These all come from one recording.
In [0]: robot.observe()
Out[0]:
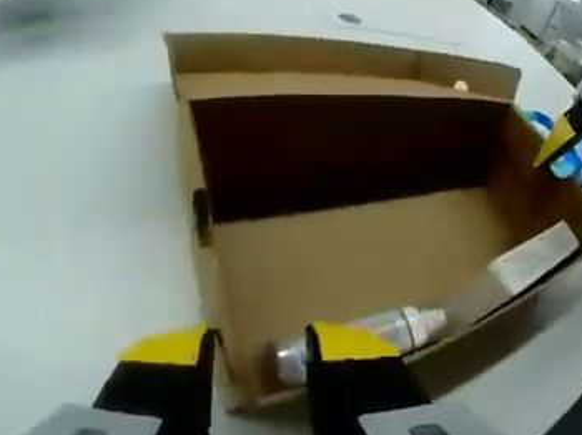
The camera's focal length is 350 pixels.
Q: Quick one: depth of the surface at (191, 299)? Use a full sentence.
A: The range from the camera to the surface at (191, 299) is 206 mm.
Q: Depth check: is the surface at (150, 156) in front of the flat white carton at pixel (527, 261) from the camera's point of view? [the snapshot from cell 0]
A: no
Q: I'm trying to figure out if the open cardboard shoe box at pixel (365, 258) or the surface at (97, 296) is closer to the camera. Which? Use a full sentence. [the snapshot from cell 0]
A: Of the open cardboard shoe box at pixel (365, 258) and the surface at (97, 296), the camera is closer to the surface at (97, 296).
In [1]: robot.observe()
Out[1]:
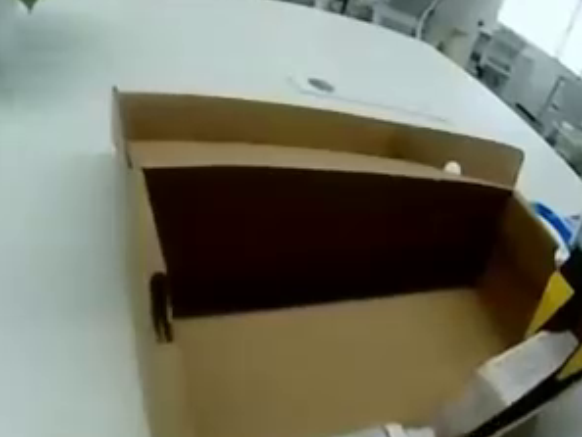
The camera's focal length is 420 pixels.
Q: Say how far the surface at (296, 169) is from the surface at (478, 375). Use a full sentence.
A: As the crow flies, the surface at (296, 169) to the surface at (478, 375) is 145 mm.
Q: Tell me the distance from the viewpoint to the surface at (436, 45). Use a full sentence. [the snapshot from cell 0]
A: Looking through the camera, the surface at (436, 45) is about 529 mm away.
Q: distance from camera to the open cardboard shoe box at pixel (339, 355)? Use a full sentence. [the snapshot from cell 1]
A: The open cardboard shoe box at pixel (339, 355) lies at roughly 243 mm from the camera.
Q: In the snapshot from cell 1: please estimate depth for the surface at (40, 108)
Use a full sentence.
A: The camera depth at the surface at (40, 108) is 348 mm.
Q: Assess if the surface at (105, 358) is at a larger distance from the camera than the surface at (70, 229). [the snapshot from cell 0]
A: no
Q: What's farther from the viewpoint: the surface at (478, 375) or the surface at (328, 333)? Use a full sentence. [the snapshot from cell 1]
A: Checking the surface at (478, 375) against the surface at (328, 333), the farther from the camera turns out to be the surface at (328, 333).
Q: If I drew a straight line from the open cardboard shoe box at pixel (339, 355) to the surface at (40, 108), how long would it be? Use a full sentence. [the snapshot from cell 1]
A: A string stretched from the open cardboard shoe box at pixel (339, 355) to the surface at (40, 108) would measure 354 mm.
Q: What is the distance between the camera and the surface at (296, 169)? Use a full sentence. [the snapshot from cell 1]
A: The z-distance from the camera to the surface at (296, 169) is 215 mm.
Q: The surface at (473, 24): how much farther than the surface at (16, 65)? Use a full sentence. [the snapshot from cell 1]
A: The range offset of the surface at (473, 24) beyond the surface at (16, 65) is 3010 mm.
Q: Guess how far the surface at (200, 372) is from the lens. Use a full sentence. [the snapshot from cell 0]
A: The surface at (200, 372) has a depth from the camera of 85 mm.
